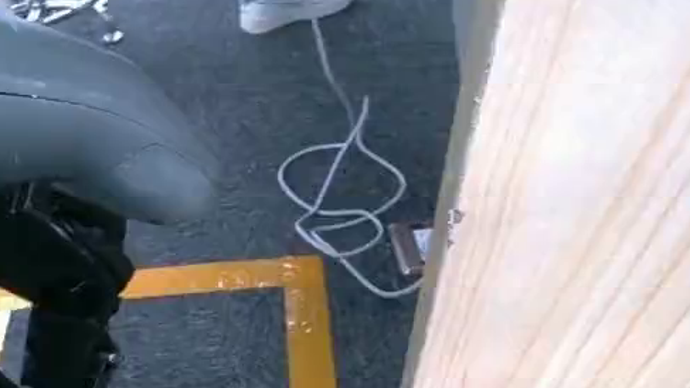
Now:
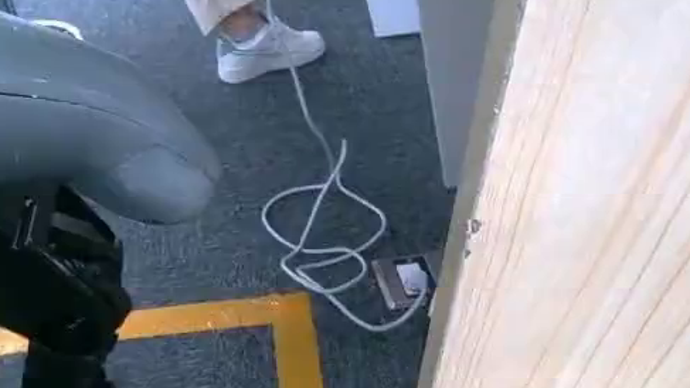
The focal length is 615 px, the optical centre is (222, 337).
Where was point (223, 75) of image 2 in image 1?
[245, 25]
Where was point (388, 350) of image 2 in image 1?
[400, 317]
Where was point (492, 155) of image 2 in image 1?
[474, 146]
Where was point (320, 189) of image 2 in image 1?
[339, 148]
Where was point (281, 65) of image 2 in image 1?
[303, 16]
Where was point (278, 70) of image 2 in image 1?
[301, 21]
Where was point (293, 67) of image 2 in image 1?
[316, 19]
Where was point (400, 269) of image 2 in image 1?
[416, 234]
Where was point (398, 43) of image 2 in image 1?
out of view
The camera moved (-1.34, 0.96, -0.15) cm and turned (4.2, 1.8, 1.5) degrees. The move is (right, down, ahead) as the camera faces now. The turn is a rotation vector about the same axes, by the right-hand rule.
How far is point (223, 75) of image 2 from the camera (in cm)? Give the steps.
Match in image 1: (245, 25)
Lens distortion: small
Without the rotation = (245, 25) rotated by (-4.2, -1.8, -1.5) degrees = (218, 80)
Disparity in x = 218 − 223 = -5 px, too small to triangulate
Estimated depth ≈ 156.1 cm
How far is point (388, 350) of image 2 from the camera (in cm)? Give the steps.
Match in image 1: (400, 317)
Lens distortion: small
Without the rotation = (400, 317) rotated by (-4.2, -1.8, -1.5) degrees = (379, 358)
Disparity in x = 379 − 388 = -9 px, too small to triangulate
Estimated depth ≈ 95.3 cm
